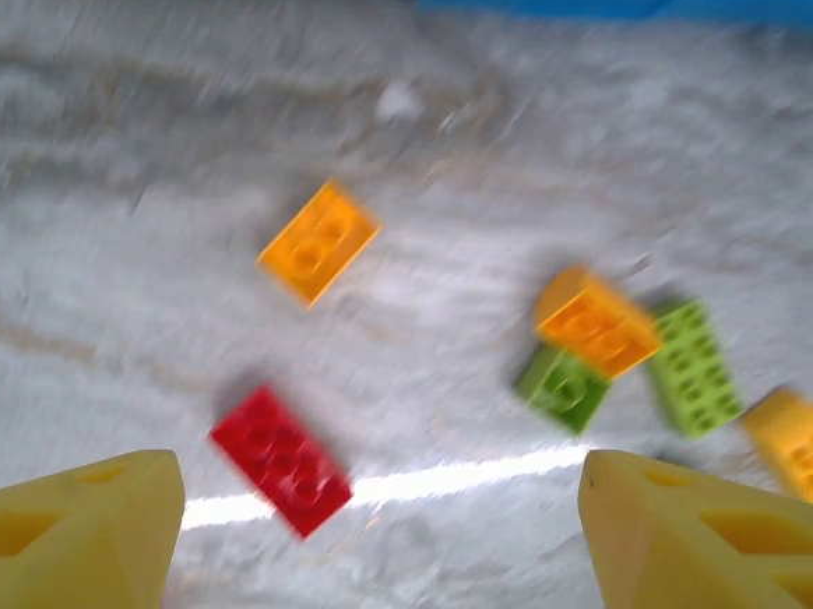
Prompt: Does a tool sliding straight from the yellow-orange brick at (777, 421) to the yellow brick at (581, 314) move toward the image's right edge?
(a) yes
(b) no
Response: b

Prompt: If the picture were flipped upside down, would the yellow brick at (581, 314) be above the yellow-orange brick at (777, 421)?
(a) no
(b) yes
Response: a

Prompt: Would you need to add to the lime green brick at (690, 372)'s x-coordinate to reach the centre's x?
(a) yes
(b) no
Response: b

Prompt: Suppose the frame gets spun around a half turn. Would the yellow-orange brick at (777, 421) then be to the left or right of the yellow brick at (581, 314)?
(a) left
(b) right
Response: a

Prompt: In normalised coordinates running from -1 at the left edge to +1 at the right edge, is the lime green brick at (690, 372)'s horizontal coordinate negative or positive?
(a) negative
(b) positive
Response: b

